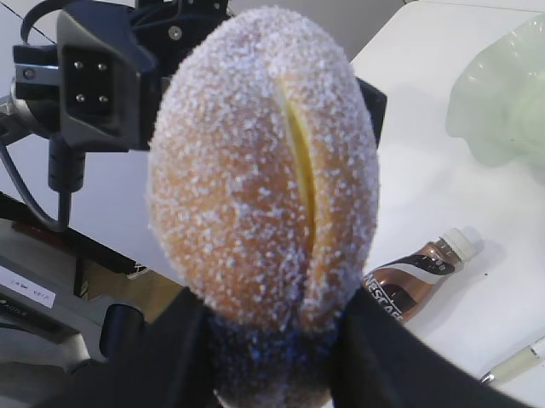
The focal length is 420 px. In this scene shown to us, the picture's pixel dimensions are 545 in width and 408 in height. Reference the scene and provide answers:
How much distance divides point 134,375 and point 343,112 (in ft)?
0.201

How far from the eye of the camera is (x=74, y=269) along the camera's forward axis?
3172 mm

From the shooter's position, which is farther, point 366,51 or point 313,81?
point 366,51

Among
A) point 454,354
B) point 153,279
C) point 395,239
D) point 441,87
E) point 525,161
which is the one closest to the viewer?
point 454,354

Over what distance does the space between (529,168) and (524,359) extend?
0.206 meters

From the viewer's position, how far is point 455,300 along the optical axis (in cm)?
42.9

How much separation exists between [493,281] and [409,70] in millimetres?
408

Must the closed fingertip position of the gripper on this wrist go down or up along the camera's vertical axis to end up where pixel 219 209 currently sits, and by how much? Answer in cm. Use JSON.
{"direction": "up", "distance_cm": 2.1}

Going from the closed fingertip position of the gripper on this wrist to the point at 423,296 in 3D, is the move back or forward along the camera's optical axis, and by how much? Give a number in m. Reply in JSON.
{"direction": "forward", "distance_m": 0.310}

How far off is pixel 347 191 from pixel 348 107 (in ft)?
0.057

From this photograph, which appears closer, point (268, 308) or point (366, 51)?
point (268, 308)

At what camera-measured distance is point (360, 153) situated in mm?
87

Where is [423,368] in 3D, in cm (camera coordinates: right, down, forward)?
(2.5, 3.0, 6.9)

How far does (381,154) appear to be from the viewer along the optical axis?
0.631m

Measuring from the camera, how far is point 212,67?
0.092 meters

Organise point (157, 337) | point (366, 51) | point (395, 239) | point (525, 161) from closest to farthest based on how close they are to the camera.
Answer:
point (157, 337) → point (525, 161) → point (395, 239) → point (366, 51)

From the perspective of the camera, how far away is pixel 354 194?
8.5cm

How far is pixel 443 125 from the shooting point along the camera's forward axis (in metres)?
0.578

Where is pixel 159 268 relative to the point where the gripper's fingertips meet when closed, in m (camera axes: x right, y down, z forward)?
(-0.353, 0.226, 1.182)

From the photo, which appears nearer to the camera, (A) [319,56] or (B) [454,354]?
(A) [319,56]

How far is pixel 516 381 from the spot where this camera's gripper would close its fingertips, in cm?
34.0

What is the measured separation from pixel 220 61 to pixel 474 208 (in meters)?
0.453

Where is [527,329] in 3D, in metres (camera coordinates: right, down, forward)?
(0.223, 0.125, 0.371)

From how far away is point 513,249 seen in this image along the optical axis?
41.8 cm

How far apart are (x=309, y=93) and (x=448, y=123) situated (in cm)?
51.0

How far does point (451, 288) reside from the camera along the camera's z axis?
0.439m

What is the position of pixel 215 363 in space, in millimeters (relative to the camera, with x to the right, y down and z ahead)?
(-13, 38, 91)
